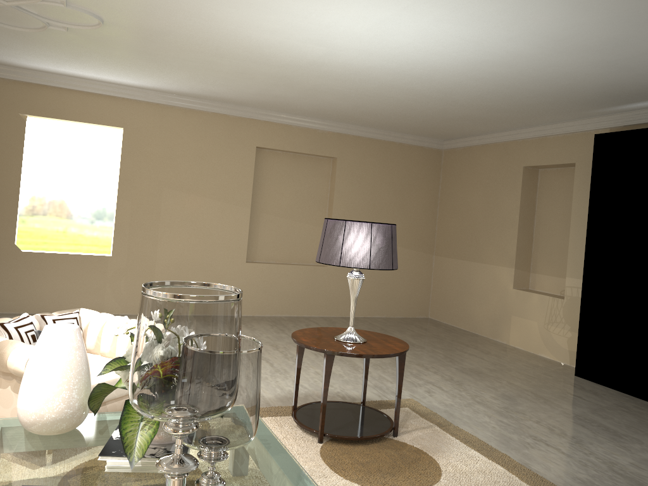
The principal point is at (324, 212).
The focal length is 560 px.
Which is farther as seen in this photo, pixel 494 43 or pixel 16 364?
pixel 494 43

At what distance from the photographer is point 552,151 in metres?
5.74

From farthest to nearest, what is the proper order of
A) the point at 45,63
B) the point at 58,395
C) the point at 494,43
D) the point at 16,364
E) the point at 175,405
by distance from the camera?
the point at 45,63
the point at 494,43
the point at 16,364
the point at 58,395
the point at 175,405

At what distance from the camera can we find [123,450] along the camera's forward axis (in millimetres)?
1850

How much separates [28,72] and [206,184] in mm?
2032

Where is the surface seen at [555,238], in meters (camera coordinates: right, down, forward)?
(2.44, 0.27, 5.91)

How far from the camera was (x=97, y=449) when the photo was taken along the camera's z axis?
21.2ft

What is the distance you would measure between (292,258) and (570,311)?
311 centimetres

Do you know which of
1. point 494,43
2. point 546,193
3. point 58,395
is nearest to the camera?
point 58,395

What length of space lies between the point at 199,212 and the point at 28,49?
2.30 m

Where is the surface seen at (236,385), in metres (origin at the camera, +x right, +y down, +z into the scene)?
(-0.20, 0.40, 1.30)

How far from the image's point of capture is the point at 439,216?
24.3 feet

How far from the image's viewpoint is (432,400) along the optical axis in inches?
152

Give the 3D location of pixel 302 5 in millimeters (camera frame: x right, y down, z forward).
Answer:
(-123, -1168, 3153)

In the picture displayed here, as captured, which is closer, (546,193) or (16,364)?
(16,364)

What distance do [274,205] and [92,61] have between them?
260cm

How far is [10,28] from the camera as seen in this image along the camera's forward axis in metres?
4.04

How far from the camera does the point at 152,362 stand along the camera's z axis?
3.96ft

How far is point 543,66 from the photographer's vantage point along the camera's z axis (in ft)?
12.7

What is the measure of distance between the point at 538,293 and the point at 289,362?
285 centimetres

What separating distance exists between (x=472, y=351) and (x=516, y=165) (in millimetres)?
2108

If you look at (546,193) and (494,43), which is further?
(546,193)

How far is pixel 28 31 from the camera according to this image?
416 centimetres
